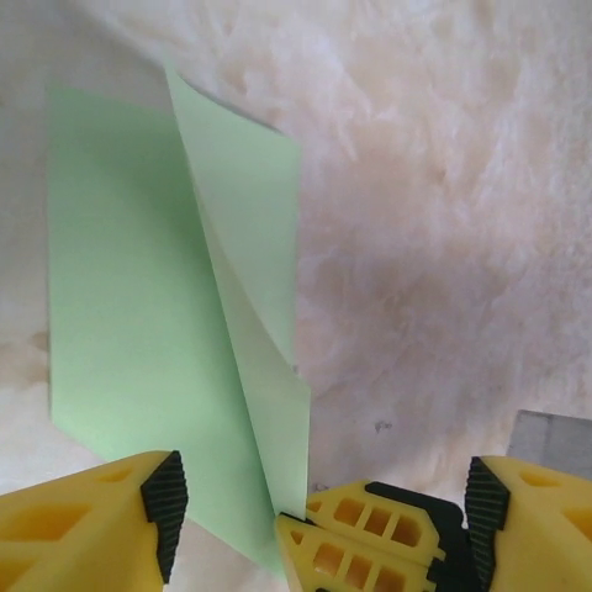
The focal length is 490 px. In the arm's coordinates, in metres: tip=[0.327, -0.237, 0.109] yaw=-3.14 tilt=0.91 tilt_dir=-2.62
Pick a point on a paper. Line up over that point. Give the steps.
Paper: pixel (148, 373)
Spot straight below the gripper: (107, 393)
Error right in the picture ≈ 0.014 m
Error up in the picture ≈ 0.005 m
Picture right, in the arm's axes = (cos(yaw), sin(yaw)) = (cos(-3.14), sin(-3.14)) = (-1.000, -0.002)
Picture up, in the arm's axes = (-sin(yaw), cos(yaw)) = (0.002, -1.000)
Move = error right * picture right + error up * picture up = 0.014 * (-1.000, -0.002) + 0.005 * (0.002, -1.000) = (-0.014, -0.005) m
New position = tip + move = (0.327, -0.237) + (-0.014, -0.005) = (0.313, -0.242) m
Length of the move = sqrt((-0.014)^2 + (-0.005)^2) = 0.015 m
Lined up before moving (within 0.02 m)? 0.015 < 0.02, so yes
